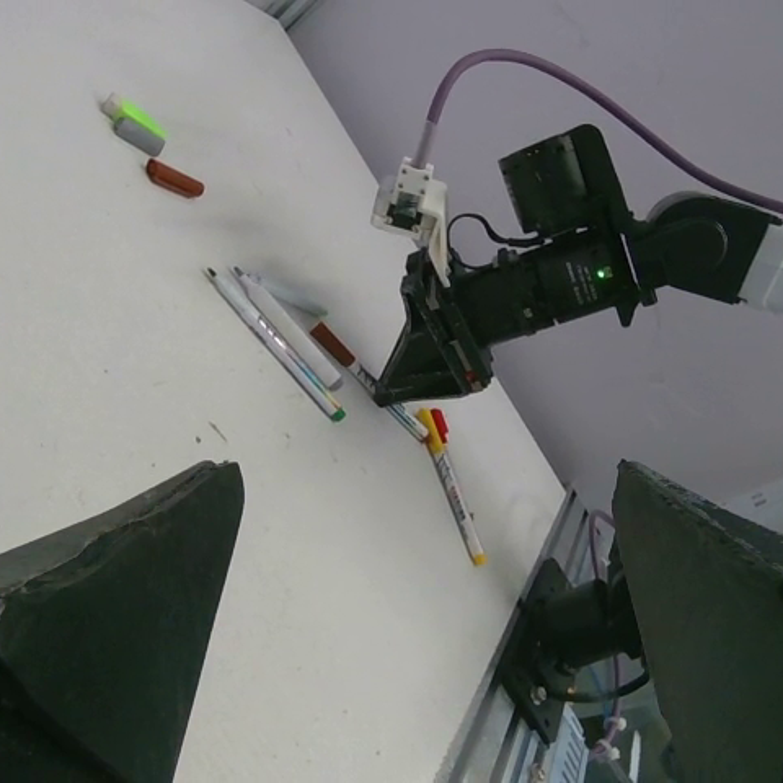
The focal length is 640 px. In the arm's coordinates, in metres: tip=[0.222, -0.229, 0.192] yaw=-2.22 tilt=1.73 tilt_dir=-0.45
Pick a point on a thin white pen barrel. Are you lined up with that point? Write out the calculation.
Thin white pen barrel: at (289, 330)
Spot straight below the gripper: (31, 712)
Offset right in the image ≈ 0.031 m
Offset up in the image ≈ 0.285 m
Image right, in the arm's axes = (cos(yaw), sin(yaw)) = (cos(-2.22), sin(-2.22)) = (-0.605, -0.797)
Image up, in the arm's axes = (-sin(yaw), cos(yaw)) = (0.797, -0.605)
Move = offset right × image right + offset up × image up = 0.031 × (-0.605, -0.797) + 0.285 × (0.797, -0.605) = (0.208, -0.197) m
New position = tip + move = (0.222, -0.229) + (0.208, -0.197) = (0.430, -0.426) m
Distance to move = √(0.208² + (-0.197)²) = 0.286 m
Lined up (within 0.02 m)? 0.286 ≥ 0.02, so no
